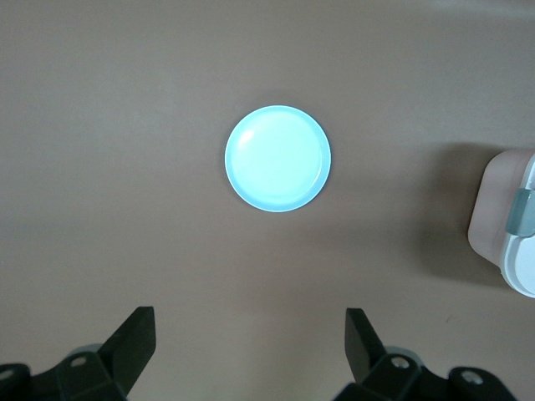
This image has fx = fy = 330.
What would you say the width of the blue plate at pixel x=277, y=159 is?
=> Around 18.9 cm.
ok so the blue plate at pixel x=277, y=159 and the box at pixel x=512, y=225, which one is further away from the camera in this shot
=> The blue plate.
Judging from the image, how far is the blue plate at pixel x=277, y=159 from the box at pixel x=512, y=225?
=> Around 36.5 cm.
